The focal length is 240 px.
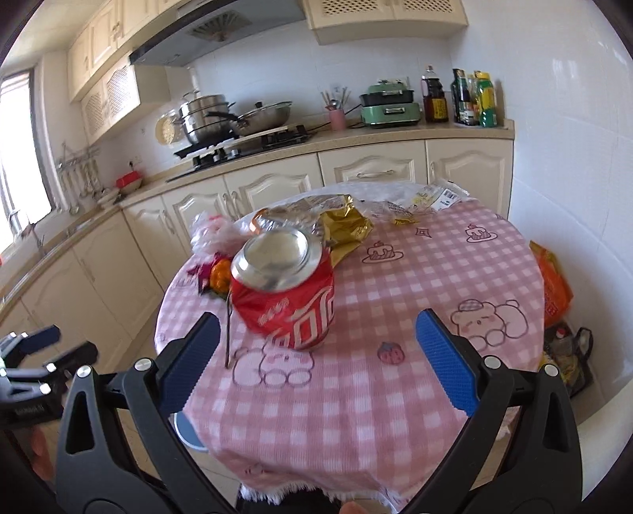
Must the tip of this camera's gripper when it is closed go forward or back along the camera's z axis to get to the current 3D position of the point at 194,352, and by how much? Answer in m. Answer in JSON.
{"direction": "back", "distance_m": 0.047}

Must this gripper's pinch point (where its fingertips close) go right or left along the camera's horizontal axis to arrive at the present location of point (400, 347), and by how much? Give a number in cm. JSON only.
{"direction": "right", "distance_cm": 6.9}

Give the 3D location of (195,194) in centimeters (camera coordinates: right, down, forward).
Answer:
(-56.2, -22.6, 100.6)

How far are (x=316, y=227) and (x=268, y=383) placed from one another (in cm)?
16.9

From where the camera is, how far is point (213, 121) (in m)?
1.072

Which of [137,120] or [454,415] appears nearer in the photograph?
[454,415]

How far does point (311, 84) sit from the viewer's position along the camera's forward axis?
3.847ft

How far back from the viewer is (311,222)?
0.281m

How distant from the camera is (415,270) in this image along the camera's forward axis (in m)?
0.271

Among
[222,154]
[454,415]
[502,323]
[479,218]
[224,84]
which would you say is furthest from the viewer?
[224,84]

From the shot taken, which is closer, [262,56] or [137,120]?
[262,56]

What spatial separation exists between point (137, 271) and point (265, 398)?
59.12 inches

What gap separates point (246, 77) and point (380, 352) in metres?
1.557

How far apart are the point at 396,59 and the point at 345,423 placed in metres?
1.523

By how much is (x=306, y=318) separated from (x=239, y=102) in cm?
149.9

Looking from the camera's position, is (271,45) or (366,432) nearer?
(366,432)

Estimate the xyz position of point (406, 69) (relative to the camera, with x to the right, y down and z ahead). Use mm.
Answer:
(498, -983, 1050)

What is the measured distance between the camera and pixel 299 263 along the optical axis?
6.51 inches

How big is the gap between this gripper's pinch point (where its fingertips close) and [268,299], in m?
0.048

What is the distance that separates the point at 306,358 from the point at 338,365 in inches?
1.18

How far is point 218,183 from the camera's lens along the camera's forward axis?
0.962 meters

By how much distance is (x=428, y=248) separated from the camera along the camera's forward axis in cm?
30.1

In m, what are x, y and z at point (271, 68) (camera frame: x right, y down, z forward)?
(-0.271, -1.027, 1.144)

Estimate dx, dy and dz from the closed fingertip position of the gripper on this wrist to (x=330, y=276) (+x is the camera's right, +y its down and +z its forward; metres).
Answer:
(0.008, -0.012, 0.059)

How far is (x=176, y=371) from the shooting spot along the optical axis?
0.220 feet

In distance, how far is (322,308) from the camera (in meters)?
0.196

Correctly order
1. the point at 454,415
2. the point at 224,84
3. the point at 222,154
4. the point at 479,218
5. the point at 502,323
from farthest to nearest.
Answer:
the point at 224,84 > the point at 222,154 > the point at 479,218 > the point at 502,323 > the point at 454,415
